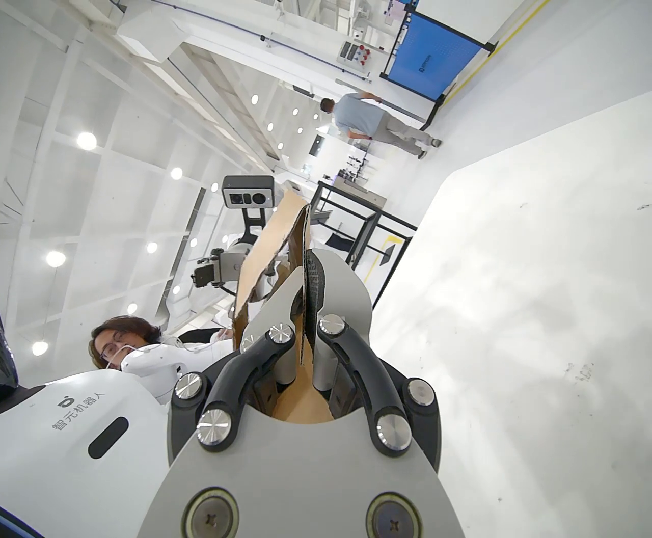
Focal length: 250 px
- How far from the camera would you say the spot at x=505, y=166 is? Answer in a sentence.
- The camera sees the spot at x=505, y=166 at a depth of 44 cm.
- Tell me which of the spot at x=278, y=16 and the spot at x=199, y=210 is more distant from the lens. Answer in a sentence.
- In terms of distance to the camera, between the spot at x=278, y=16 and the spot at x=199, y=210 the larger belongs to the spot at x=199, y=210.
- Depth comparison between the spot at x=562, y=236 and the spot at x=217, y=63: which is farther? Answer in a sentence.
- Of the spot at x=562, y=236 and the spot at x=217, y=63, the one sitting further away is the spot at x=217, y=63.
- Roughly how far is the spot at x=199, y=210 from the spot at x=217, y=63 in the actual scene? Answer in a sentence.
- From the spot at x=199, y=210 to the spot at x=217, y=63 it is 240 cm.
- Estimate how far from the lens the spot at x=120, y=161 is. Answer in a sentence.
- The spot at x=120, y=161 lies at roughly 300 cm from the camera.
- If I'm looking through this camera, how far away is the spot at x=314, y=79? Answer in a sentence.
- In camera coordinates, the spot at x=314, y=79 has a depth of 335 cm.
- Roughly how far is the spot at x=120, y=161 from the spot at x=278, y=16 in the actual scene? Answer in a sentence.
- Between the spot at x=120, y=161 and the spot at x=278, y=16, the distance is 273 cm.
